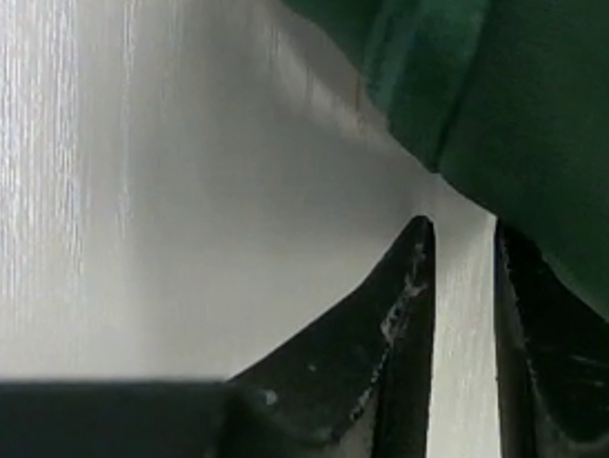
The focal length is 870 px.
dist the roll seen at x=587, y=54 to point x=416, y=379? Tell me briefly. Straight line: 60 mm.
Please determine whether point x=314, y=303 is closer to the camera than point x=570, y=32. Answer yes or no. No
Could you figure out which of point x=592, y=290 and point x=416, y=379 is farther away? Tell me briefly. Looks like point x=592, y=290.
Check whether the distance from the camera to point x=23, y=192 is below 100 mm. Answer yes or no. No
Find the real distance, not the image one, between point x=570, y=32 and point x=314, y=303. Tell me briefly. Approximately 63 mm.
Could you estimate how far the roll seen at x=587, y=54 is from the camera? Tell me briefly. Looks like 131 mm.
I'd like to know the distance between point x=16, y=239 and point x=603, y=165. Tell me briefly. Around 90 mm, point to point.
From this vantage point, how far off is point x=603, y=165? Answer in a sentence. Its depth is about 136 mm.
